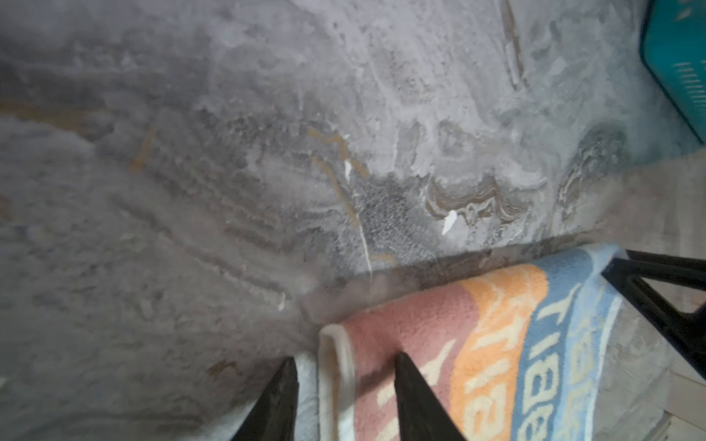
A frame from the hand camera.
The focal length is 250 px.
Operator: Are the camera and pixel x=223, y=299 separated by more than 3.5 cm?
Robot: Yep
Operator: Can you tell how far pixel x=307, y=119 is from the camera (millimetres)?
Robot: Approximately 86 mm.
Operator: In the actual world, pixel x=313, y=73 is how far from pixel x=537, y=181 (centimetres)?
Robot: Estimated: 15.1 cm.
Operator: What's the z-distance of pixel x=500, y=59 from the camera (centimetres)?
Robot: Pixel x=500, y=59 sits about 12.5 cm away.
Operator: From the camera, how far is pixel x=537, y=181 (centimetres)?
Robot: Approximately 15.5 cm.
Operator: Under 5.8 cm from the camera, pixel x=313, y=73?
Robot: Nope
